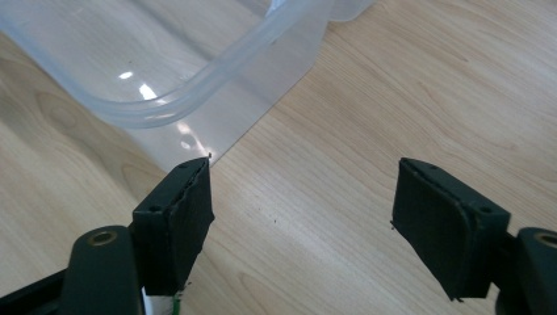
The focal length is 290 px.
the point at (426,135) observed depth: 24.3 centimetres
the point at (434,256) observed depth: 7.9 centimetres
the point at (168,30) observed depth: 26.2 centimetres
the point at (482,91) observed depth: 26.8 centimetres
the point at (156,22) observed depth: 26.4 centimetres
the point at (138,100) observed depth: 23.2 centimetres
